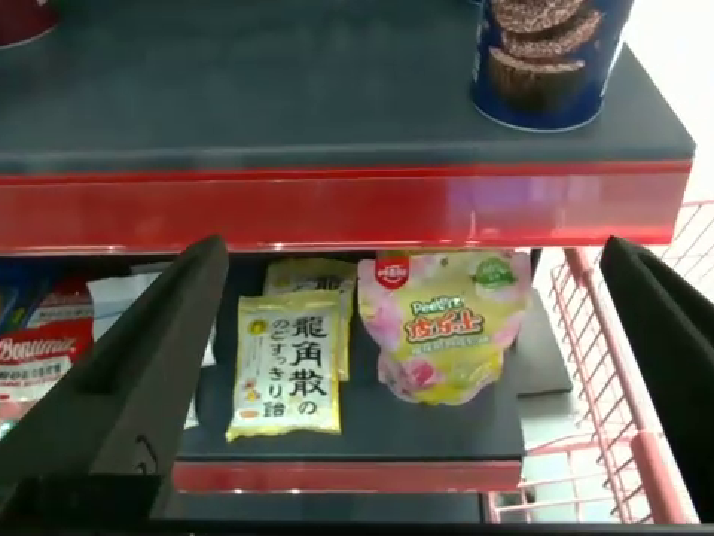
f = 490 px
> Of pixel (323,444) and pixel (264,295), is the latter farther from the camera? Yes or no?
Yes.
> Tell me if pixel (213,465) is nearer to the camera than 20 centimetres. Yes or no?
No.
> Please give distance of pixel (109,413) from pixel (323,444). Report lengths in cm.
52.2 centimetres.
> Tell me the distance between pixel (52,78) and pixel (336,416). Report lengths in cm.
42.8 centimetres.
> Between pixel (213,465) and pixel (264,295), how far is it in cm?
22.4 centimetres.
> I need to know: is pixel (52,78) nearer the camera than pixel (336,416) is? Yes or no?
Yes.
